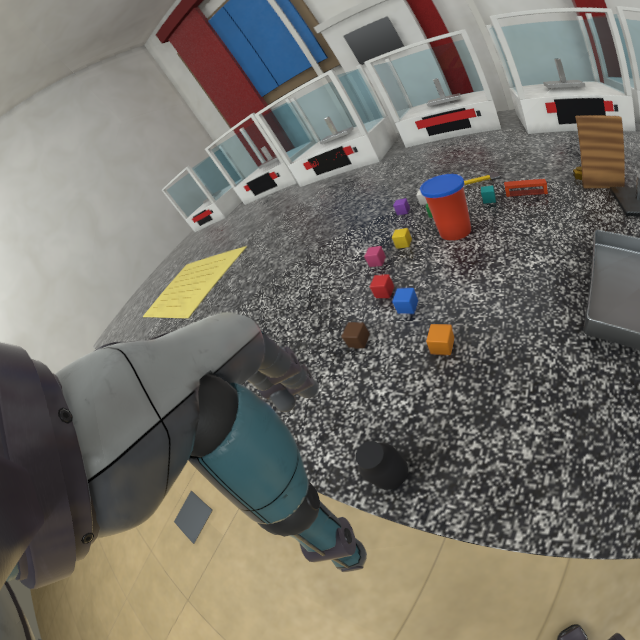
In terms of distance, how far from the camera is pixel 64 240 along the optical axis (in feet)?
5.96

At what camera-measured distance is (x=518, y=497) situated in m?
0.23

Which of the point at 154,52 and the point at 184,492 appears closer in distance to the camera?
the point at 184,492

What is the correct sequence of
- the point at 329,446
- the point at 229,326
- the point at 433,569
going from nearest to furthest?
the point at 229,326 → the point at 329,446 → the point at 433,569

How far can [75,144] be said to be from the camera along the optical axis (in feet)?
5.64

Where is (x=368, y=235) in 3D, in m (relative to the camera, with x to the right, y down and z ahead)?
(0.129, -0.224, 0.751)

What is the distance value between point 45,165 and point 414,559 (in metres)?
3.68

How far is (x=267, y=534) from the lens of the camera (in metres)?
1.13

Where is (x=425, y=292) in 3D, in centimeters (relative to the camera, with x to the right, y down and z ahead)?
(19.2, -5.0, 51.1)

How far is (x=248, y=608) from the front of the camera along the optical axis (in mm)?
861

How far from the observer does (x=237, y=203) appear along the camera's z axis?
200.0 centimetres

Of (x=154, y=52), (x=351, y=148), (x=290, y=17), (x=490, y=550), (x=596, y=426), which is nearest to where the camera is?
(x=596, y=426)

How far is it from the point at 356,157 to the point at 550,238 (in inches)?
39.45

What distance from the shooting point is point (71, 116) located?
1599 mm

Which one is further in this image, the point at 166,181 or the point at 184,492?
the point at 166,181

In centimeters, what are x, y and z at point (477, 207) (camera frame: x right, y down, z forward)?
(38.0, -27.1, 60.4)

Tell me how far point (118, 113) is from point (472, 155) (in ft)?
10.64

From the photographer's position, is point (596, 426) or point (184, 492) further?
point (184, 492)

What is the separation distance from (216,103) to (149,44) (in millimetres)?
1394

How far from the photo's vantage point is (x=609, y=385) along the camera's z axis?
0.766 ft

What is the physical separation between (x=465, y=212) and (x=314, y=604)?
1.45 m

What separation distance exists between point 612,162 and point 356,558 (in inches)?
33.16

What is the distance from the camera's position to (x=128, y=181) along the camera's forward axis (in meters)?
2.23
